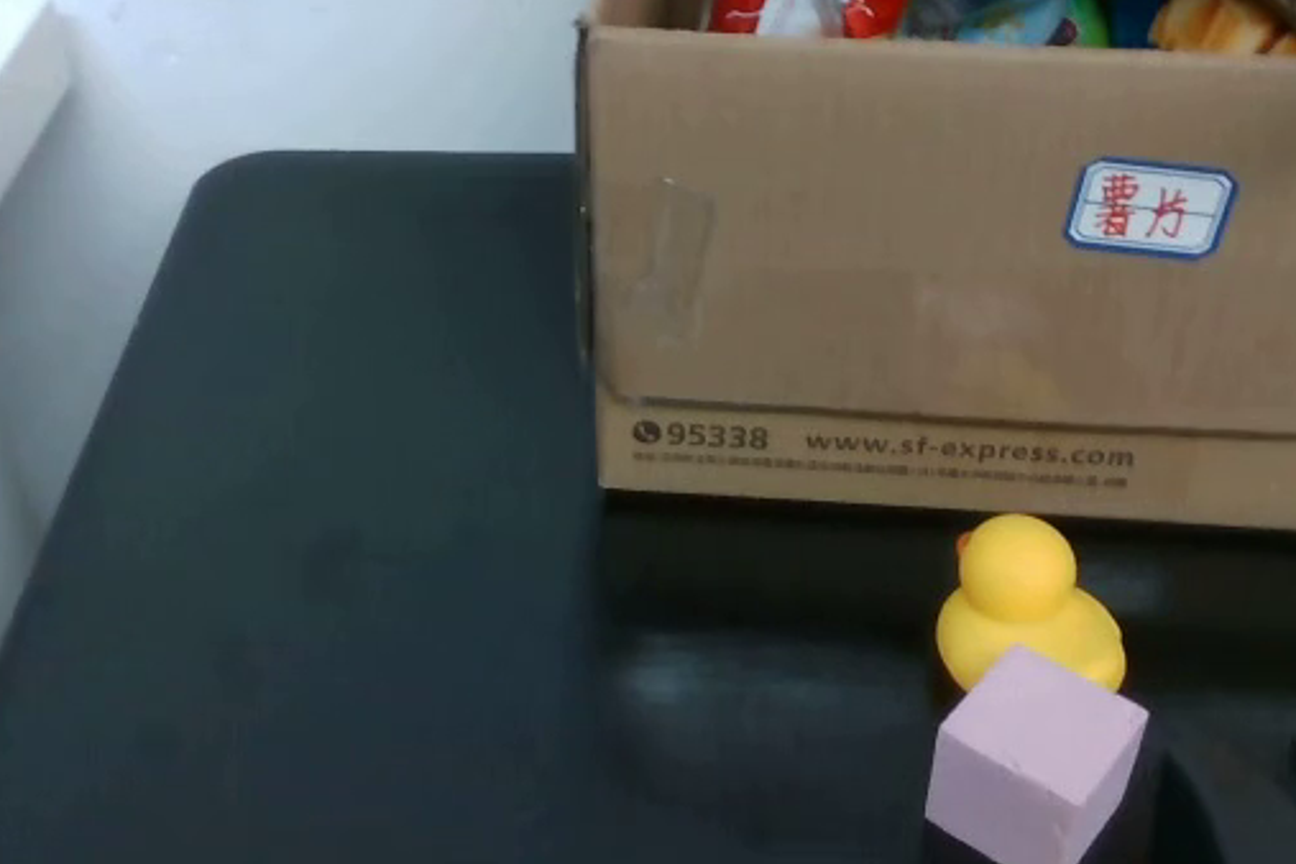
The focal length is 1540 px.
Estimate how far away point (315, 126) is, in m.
0.658
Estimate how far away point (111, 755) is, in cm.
40.6
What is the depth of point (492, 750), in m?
0.407
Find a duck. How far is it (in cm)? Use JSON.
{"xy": [1021, 596], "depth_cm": 40.7}
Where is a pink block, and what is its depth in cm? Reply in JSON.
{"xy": [1039, 745], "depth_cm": 36.6}
